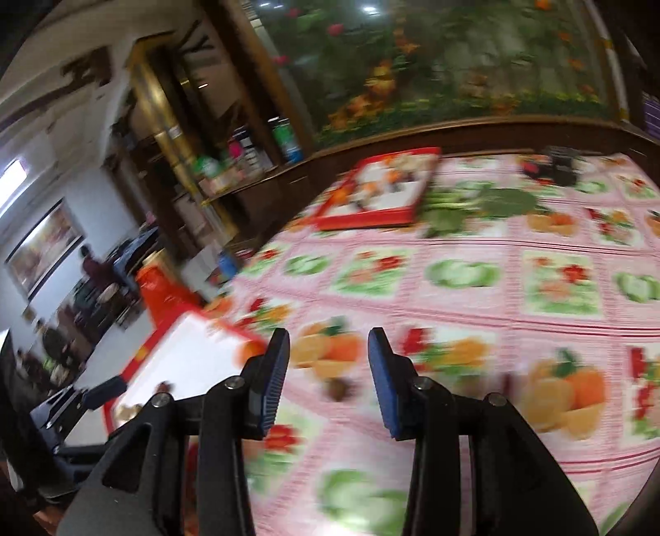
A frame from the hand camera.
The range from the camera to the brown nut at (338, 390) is 8 in.
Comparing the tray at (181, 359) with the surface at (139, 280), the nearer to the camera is the tray at (181, 359).
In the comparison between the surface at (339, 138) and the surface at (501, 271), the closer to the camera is the surface at (501, 271).
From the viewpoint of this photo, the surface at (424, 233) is 14 in away.
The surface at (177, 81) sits 58 in from the camera.
